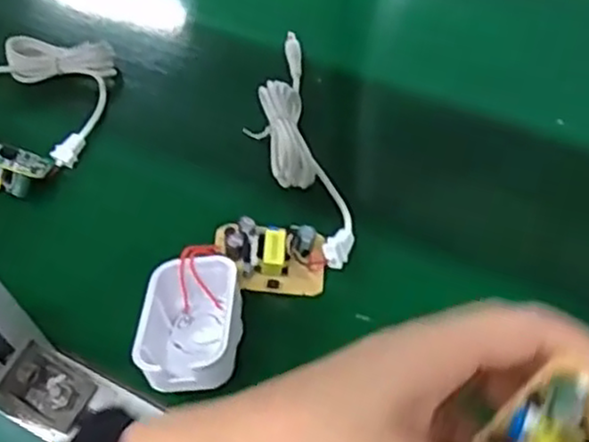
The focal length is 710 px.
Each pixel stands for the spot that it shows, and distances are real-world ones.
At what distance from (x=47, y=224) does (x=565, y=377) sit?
1.065 ft

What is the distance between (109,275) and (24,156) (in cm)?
9.6

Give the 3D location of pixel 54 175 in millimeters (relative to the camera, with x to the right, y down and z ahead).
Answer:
(-154, -29, 451)

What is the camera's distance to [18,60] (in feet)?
1.641

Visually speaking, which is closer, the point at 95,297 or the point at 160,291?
the point at 160,291

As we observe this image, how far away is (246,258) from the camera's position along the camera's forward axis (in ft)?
1.262

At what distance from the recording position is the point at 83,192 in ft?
1.521

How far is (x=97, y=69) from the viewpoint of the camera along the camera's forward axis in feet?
1.624

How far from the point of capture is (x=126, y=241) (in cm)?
48.6

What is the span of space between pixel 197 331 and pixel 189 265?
0.118ft

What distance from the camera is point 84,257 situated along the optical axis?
0.468 metres

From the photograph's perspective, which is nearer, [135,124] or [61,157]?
[61,157]

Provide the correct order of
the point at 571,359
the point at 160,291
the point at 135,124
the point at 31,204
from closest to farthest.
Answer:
the point at 571,359, the point at 160,291, the point at 31,204, the point at 135,124

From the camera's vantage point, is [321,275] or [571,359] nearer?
[571,359]

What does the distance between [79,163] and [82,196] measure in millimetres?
22

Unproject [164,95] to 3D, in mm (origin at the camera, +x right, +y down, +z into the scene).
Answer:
(-93, -90, 507)

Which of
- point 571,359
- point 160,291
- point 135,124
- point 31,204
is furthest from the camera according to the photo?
point 135,124

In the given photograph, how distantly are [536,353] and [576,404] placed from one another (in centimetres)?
2.1

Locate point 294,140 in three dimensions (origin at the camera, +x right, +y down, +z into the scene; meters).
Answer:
(0.000, -0.048, 0.426)

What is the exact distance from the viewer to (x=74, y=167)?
1.506 feet

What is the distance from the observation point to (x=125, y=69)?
0.506m

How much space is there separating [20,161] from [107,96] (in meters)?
0.086

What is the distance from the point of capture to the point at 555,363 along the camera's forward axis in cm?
25.9
